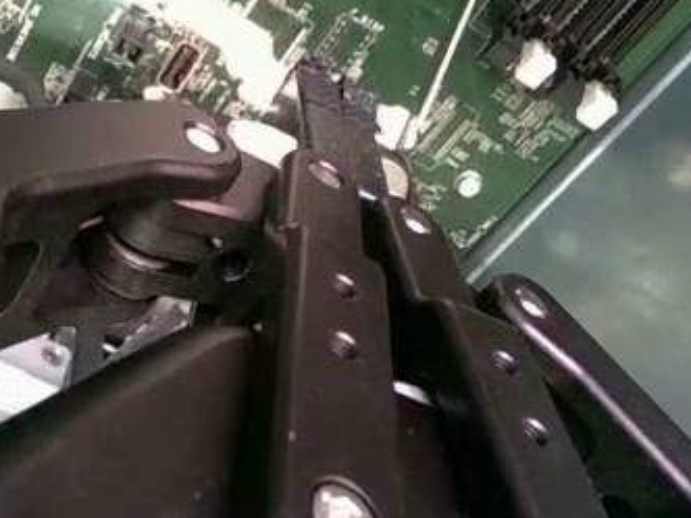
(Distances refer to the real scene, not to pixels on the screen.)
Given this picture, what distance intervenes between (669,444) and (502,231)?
0.140m

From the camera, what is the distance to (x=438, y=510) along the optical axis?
83mm

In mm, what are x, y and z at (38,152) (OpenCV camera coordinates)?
(-34, -12, 89)

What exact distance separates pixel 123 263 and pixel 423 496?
0.160 ft

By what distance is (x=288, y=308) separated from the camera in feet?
0.284

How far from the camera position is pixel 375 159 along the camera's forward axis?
148 mm

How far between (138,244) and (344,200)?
3.1cm

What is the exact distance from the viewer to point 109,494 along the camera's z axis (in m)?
0.063

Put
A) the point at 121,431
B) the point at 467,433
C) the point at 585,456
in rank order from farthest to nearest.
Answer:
the point at 585,456
the point at 467,433
the point at 121,431

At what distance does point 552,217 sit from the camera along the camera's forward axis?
23.3 centimetres

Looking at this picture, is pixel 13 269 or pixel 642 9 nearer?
pixel 13 269

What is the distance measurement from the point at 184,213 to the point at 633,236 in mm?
131

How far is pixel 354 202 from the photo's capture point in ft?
0.410

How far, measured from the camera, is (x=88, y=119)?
0.101 m

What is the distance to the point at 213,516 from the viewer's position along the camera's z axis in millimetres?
67

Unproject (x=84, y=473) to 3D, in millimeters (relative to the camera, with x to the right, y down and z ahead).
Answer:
(-20, 16, 63)

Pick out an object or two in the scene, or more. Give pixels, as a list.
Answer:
- thin wire lever (456, 36)

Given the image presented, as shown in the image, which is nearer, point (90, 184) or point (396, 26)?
point (90, 184)
